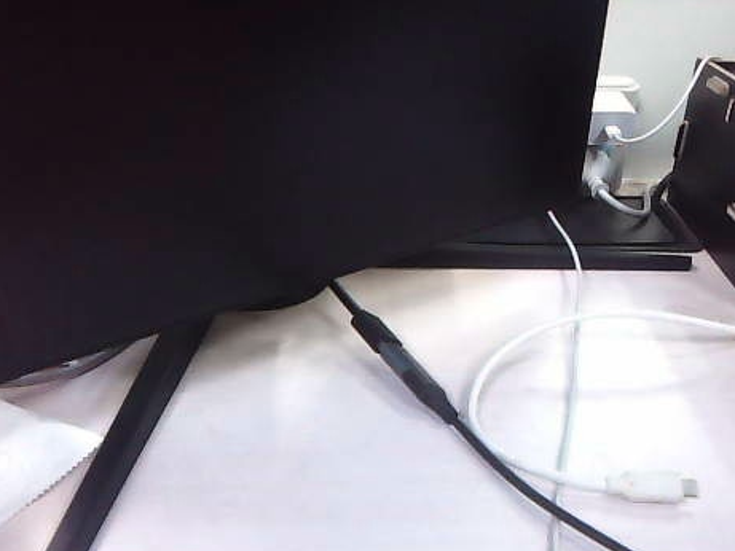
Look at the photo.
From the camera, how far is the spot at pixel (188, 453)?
approximately 13.5 inches
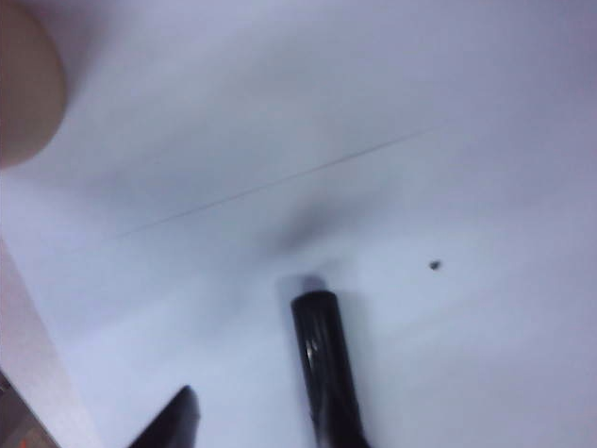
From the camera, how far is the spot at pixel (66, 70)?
approximately 5.1 inches
